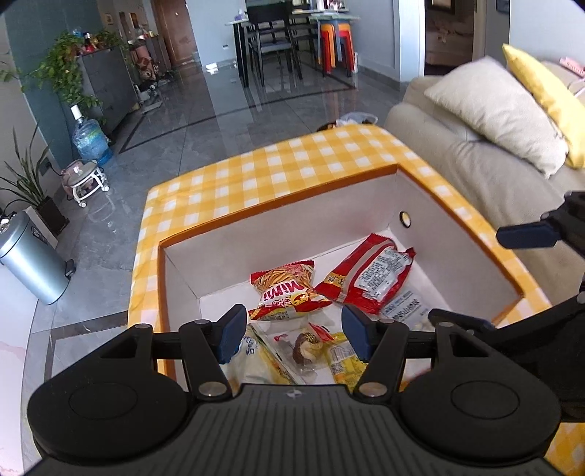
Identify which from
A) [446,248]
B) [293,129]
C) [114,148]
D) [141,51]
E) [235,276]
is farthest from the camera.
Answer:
[141,51]

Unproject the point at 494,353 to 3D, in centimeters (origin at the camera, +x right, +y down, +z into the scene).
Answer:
(6.3, 3.4, 6.3)

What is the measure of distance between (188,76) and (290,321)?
462.5 centimetres

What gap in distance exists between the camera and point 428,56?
230.0 centimetres

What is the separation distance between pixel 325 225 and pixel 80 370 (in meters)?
0.304

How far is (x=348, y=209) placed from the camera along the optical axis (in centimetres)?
33.0

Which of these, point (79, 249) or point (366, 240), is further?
point (79, 249)

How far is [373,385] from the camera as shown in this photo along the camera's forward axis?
0.061 metres

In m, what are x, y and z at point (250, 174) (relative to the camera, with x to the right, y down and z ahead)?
(-0.087, -0.141, 0.532)

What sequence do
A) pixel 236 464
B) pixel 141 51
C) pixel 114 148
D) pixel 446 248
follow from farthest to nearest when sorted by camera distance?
1. pixel 141 51
2. pixel 114 148
3. pixel 446 248
4. pixel 236 464

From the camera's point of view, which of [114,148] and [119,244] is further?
[114,148]

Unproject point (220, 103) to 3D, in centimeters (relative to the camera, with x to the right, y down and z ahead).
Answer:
(-67.5, -129.8, 221.5)

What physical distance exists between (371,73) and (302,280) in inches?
105.55

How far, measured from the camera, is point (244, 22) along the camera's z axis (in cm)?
206.9

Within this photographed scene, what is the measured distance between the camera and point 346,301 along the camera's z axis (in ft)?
0.981

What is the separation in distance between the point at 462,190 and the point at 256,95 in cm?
220.8

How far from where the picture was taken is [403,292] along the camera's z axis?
0.298 m

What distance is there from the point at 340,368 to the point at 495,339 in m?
0.188

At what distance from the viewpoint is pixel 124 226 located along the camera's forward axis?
3.835 feet

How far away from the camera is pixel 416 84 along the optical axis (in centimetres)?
71.3

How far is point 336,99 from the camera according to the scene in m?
1.929

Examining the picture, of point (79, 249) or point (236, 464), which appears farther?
point (79, 249)

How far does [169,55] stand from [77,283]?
17.537ft
